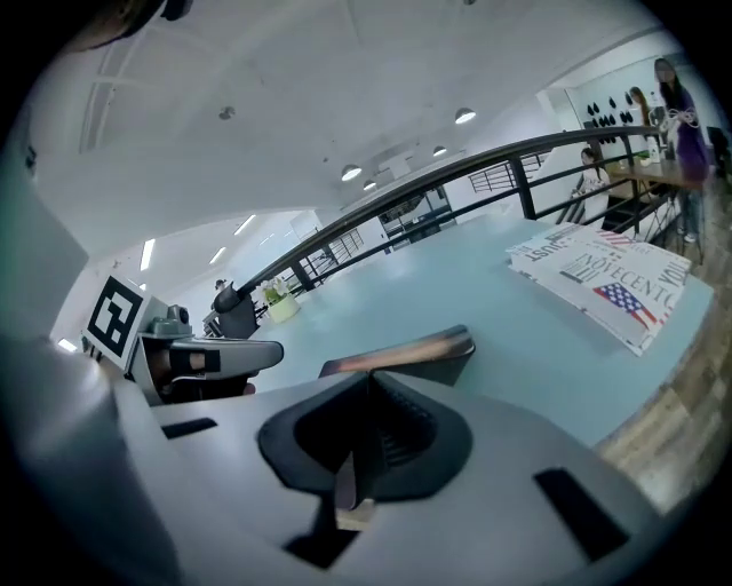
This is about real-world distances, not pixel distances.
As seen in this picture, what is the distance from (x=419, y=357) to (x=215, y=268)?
8031 mm

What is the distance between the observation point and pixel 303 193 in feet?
13.74

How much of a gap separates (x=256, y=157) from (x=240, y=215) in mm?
1309

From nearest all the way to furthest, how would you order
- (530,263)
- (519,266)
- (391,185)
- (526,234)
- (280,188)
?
(530,263), (519,266), (526,234), (280,188), (391,185)

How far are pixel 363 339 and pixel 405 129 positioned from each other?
21.548 feet

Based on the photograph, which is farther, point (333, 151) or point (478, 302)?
point (333, 151)

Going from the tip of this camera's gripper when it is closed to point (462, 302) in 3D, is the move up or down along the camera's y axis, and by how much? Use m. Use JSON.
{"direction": "up", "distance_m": 0.028}

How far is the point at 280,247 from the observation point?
17.239 feet

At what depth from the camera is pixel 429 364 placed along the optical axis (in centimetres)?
19.0

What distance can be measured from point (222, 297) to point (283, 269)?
0.62 meters

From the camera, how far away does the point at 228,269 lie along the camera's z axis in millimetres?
5457

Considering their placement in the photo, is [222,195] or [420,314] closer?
[420,314]

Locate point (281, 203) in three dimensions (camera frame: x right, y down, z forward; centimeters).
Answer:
(-201.4, -187.5, 337.8)

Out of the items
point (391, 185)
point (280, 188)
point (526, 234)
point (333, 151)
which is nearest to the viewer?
point (526, 234)

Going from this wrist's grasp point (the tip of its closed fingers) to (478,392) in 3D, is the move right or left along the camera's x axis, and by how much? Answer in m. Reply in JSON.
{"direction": "right", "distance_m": 0.107}

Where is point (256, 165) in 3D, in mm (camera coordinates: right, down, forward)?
(-2235, -2360, 2560)

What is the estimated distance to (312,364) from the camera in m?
0.30

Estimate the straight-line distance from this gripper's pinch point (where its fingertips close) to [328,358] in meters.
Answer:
0.21

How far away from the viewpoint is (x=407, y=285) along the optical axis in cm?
41.0

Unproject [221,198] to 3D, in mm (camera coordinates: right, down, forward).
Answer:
(-2321, -1362, 1975)

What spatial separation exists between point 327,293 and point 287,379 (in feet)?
1.44

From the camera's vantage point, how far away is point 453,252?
458mm

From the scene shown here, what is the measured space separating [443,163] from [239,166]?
7087 millimetres

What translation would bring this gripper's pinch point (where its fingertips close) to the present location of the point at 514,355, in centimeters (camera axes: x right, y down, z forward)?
(15.4, 1.8, 3.5)

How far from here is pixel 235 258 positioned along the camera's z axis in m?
5.39

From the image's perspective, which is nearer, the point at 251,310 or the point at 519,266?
the point at 519,266

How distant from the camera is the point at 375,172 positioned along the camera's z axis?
597.7cm
